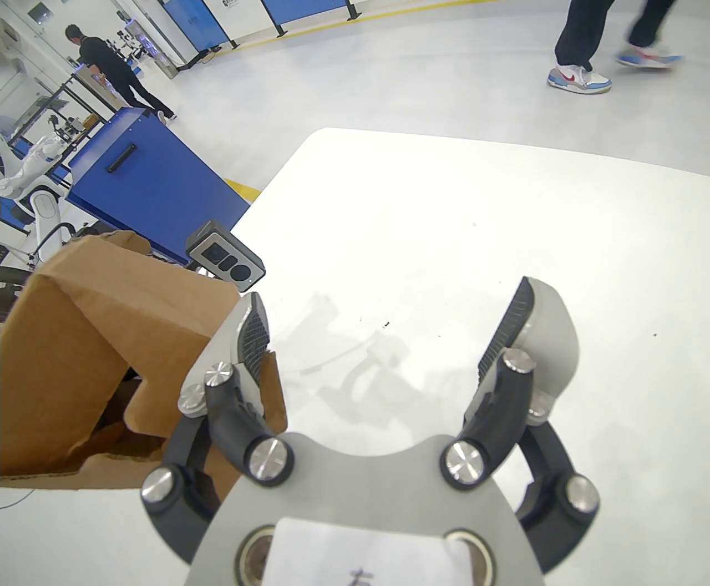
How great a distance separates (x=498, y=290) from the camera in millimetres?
360

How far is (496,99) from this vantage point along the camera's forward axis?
1466 millimetres

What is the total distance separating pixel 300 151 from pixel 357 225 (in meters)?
0.345

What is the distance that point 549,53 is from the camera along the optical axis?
1491 mm

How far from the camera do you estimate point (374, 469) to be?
55 mm

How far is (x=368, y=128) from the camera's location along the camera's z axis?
1.771m

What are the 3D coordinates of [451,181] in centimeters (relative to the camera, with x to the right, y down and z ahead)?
(15.8, -18.0, 47.3)

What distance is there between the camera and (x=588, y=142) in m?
1.144

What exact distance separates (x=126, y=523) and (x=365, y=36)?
3519mm

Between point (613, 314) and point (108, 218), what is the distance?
1.502m

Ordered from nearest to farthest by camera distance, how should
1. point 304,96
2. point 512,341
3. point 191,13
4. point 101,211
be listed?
point 512,341
point 101,211
point 304,96
point 191,13

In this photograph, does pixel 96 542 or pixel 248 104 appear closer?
pixel 96 542

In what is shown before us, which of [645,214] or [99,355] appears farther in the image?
[645,214]

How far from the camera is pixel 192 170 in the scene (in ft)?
3.642

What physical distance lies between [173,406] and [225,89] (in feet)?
14.649

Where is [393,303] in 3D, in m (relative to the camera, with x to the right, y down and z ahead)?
(0.048, 0.029, 0.404)

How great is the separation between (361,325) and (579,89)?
5.668 feet

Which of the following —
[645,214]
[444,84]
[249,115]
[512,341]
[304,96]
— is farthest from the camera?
[249,115]

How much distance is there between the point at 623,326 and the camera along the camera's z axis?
0.293 metres

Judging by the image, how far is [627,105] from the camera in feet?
3.781

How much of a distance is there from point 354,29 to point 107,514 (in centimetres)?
387.4

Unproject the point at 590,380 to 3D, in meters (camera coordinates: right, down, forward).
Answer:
(0.245, 0.104, 0.282)

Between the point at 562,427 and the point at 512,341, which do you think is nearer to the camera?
the point at 512,341
